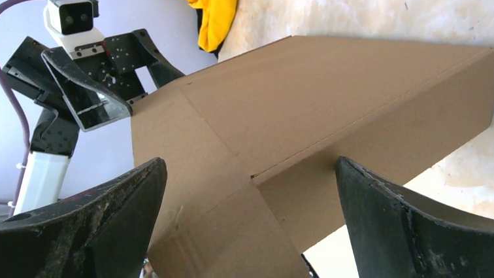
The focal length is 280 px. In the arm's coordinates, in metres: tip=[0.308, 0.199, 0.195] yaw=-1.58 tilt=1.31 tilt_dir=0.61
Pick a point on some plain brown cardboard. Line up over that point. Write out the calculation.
Plain brown cardboard: at (251, 124)
Where the gripper would land: (250, 161)
Gap right in the picture ≈ -0.030 m
Gap up in the picture ≈ 0.021 m
Picture right, in the arm's axes = (cos(yaw), sin(yaw)) = (cos(-1.58), sin(-1.58)) = (-0.009, -1.000)
Picture up, in the arm's axes = (-sin(yaw), cos(yaw)) = (1.000, -0.009)
Move = gap right × picture right + gap up × picture up = -0.030 × (-0.009, -1.000) + 0.021 × (1.000, -0.009) = (0.021, 0.030) m
Target = tip + move = (0.308, 0.199) + (0.021, 0.030) = (0.329, 0.229) m
Length of the move = √(0.021² + 0.030²) = 0.037 m
Lined up already (within 0.02 m)? 0.037 ≥ 0.02, so no
